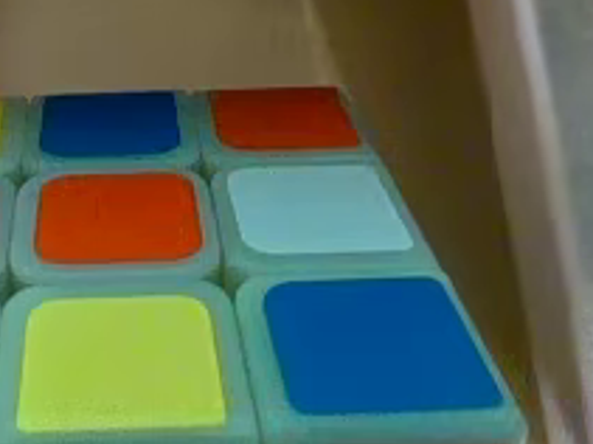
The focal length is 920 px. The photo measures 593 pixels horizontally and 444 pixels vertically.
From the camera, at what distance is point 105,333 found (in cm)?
6.9

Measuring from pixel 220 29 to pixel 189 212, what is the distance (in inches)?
4.65

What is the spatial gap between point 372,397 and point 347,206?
24mm

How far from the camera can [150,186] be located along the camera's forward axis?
0.086m

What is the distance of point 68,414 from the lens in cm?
6.2

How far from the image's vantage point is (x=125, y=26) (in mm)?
190

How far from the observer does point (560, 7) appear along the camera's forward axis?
20.6 cm

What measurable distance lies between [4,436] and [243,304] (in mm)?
22

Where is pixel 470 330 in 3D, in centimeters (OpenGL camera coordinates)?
(1.3, -0.8, -7.3)

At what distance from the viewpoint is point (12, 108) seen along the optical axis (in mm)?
98

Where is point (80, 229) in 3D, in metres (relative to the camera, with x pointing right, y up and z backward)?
(-0.019, -0.001, -0.080)

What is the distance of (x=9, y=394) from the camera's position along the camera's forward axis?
0.063m

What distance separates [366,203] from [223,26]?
4.58 inches

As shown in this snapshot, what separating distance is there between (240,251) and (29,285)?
0.018 meters

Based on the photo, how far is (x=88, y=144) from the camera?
9.2 cm

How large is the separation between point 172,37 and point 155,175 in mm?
111

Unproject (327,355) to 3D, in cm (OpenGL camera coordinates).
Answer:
(0.2, -1.0, -6.9)

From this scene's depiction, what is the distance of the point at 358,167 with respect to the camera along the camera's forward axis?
0.092 meters
